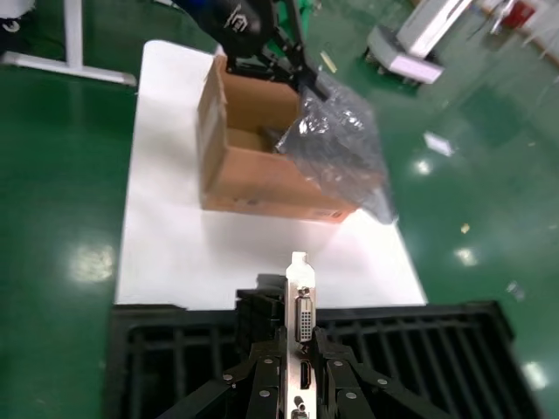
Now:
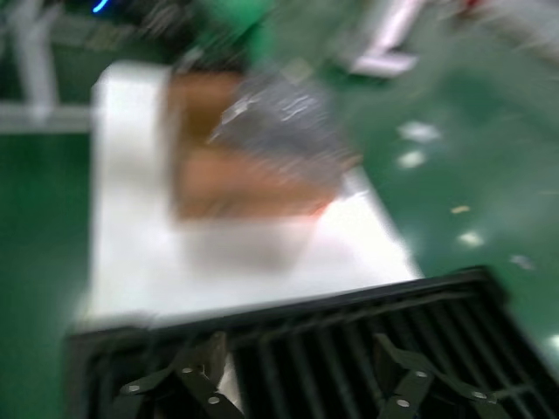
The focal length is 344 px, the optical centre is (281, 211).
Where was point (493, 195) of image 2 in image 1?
[498, 220]
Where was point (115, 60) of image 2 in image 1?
[147, 25]
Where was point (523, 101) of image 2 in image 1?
[543, 130]
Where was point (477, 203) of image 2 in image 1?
[480, 225]
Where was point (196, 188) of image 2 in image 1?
[230, 181]
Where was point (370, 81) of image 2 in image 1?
[396, 86]
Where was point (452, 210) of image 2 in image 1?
[456, 228]
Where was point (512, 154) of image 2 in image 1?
[523, 181]
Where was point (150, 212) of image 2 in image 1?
[179, 195]
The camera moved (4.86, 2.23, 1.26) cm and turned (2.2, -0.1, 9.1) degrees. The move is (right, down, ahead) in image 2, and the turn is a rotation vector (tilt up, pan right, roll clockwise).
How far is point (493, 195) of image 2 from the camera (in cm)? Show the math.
In image 1: (498, 220)
Lens distortion: small
With the camera's turn undone = (498, 220) rotated by (-2.2, 0.1, -9.1) degrees = (499, 199)
Shift in x = 499 - 493 = 6 px, too small to triangulate
Depth ≈ 253.6 cm
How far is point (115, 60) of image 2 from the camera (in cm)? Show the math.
In image 1: (147, 25)
Lens distortion: small
With the camera's turn undone = (147, 25) rotated by (-2.2, 0.1, -9.1) degrees = (124, 65)
Shift in x = 124 - 115 = 9 px, too small to triangulate
Depth ≈ 214.7 cm
